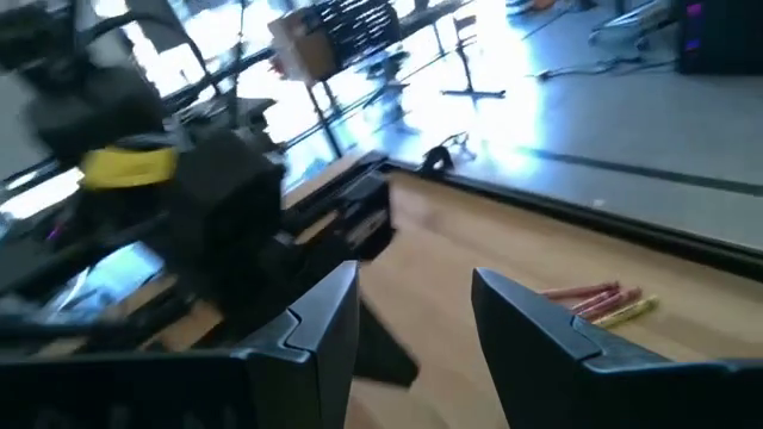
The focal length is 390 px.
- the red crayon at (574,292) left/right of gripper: right
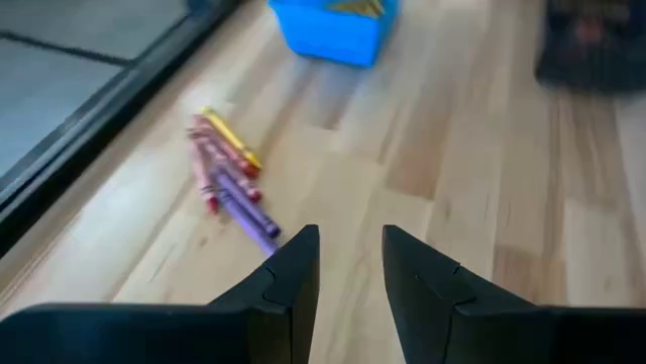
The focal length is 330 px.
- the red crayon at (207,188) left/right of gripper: left
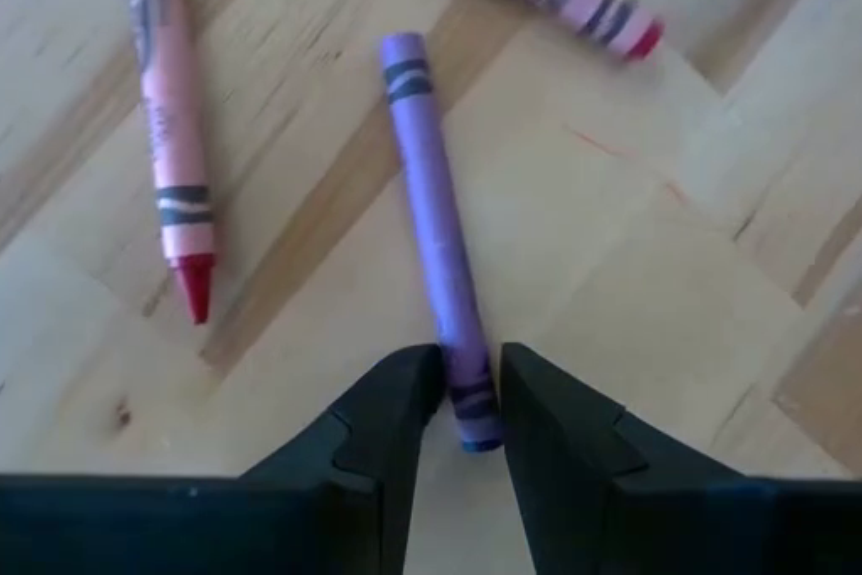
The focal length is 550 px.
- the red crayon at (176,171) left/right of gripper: left
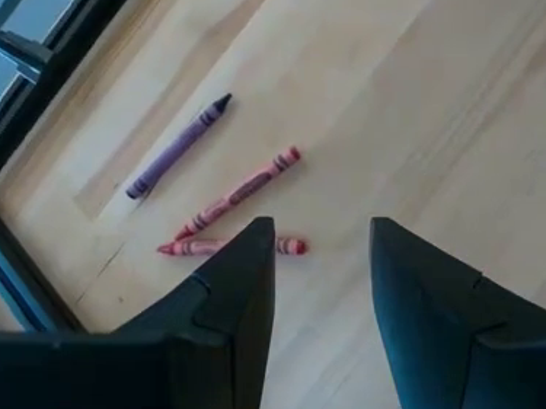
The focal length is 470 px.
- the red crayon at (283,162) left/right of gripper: left
